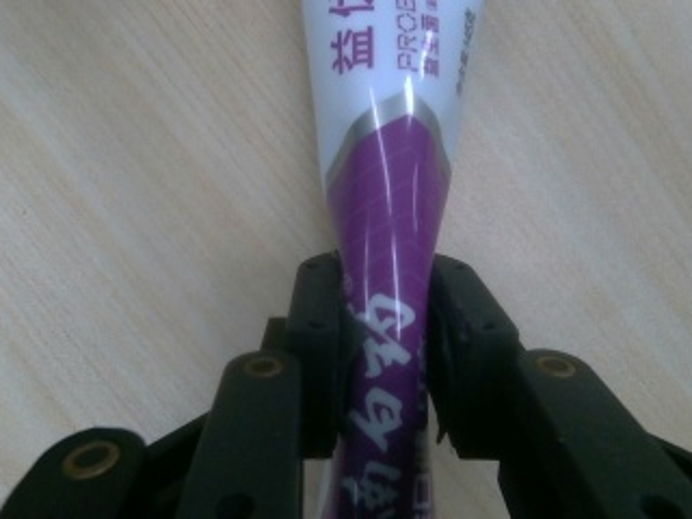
Please give distance of the surface at (5, 22) from the surface at (459, 360). Give it in centimetres. No need to be exact.
About 12 centimeters.
depth of the surface at (5, 22)
Give it in centimetres. No need to be exact.
Close to 11 centimeters.
Looking at this photo, would you say the surface at (91, 50) is nearer to the camera than the surface at (245, 424)? Write 1 for yes and 0 for no.
0
What's the distance from my viewpoint to the surface at (135, 158) (centimetres)? No need to be exact.
Estimated at 11 centimeters.
